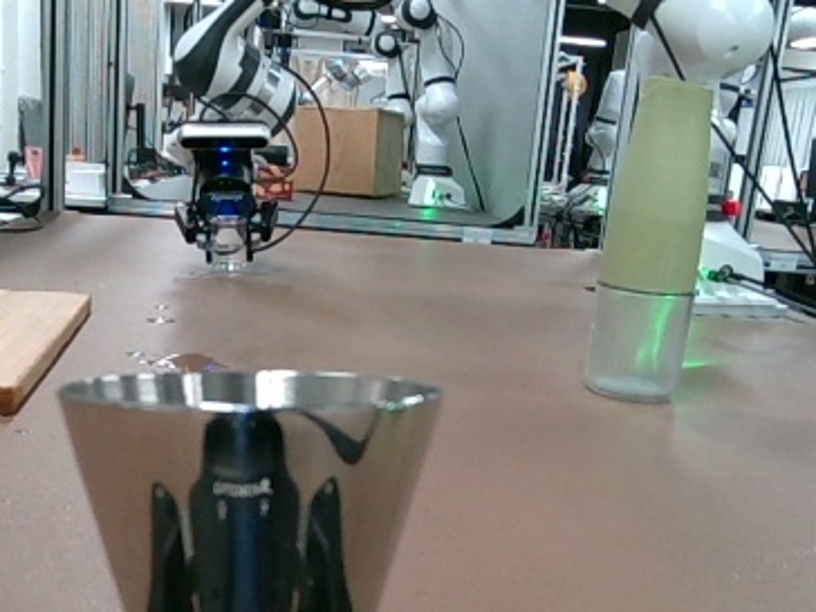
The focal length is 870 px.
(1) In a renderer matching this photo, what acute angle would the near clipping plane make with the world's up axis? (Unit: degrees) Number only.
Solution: 9
